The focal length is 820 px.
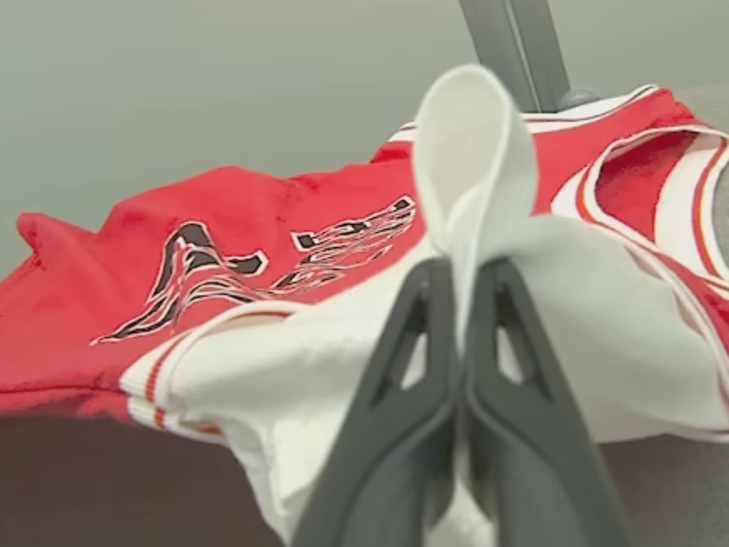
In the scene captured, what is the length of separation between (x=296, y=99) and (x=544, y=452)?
0.752 meters

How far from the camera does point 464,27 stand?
0.719 metres

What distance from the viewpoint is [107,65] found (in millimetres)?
822

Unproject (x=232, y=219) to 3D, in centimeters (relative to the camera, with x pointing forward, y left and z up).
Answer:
(44.4, 6.9, 2.9)

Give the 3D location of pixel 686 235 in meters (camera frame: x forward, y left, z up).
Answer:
(0.312, -0.126, 0.014)

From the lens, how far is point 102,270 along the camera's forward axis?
0.437 m

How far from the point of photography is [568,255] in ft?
0.385

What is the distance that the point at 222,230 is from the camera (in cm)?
43.9

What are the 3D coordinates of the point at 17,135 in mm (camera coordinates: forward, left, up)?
(900, 369, 148)

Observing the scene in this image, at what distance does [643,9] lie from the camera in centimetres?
68.2

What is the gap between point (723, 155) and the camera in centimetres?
35.3

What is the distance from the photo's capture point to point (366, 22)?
0.737 meters

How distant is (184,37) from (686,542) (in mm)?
688

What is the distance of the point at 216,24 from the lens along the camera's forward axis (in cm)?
76.8
